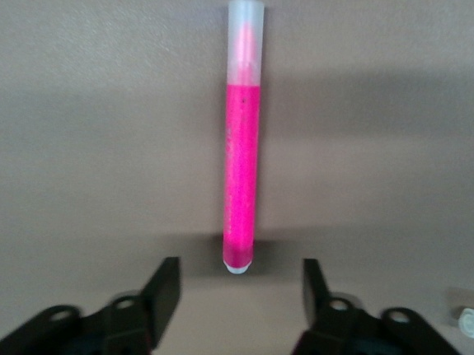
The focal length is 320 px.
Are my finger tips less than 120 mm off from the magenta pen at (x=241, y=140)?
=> yes
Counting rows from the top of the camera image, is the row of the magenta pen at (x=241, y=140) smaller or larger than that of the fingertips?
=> smaller
